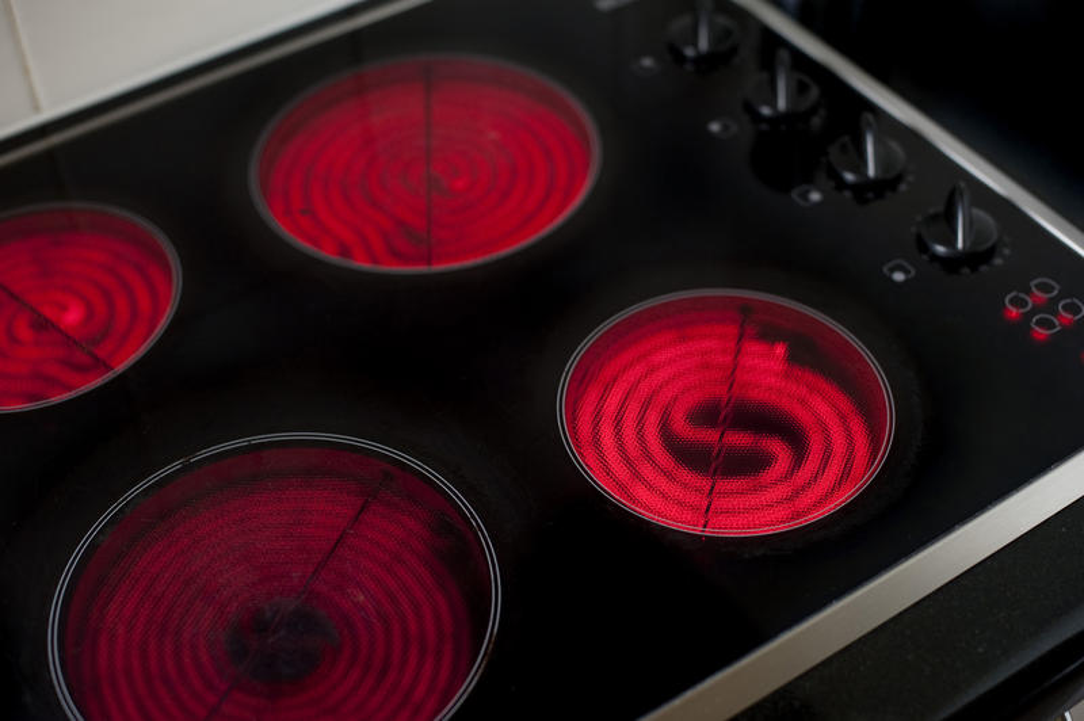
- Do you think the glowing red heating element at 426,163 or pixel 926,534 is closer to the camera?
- pixel 926,534
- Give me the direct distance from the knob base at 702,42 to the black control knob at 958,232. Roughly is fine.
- roughly 19 cm
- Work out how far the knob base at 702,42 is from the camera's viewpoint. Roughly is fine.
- roughly 101 cm
